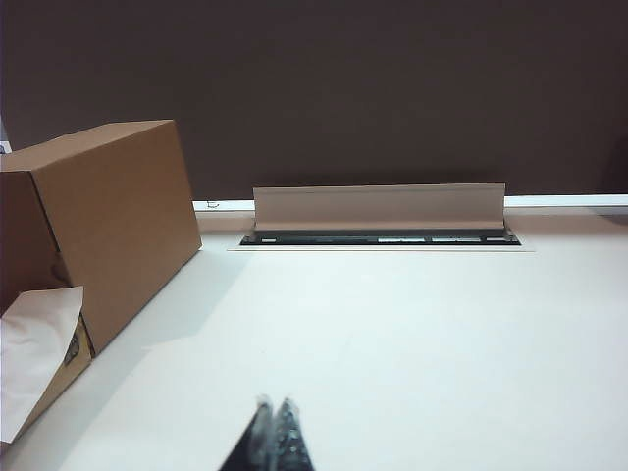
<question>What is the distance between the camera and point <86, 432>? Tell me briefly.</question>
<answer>Somewhere near 32.6 centimetres.</answer>
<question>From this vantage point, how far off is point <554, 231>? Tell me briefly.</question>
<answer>That's 61.0 centimetres.</answer>
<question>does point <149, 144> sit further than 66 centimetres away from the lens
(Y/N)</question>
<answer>N.</answer>
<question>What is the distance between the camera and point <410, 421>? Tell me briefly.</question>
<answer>Roughly 31.9 centimetres.</answer>
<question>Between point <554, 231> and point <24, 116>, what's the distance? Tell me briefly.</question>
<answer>About 82.6 centimetres apart.</answer>
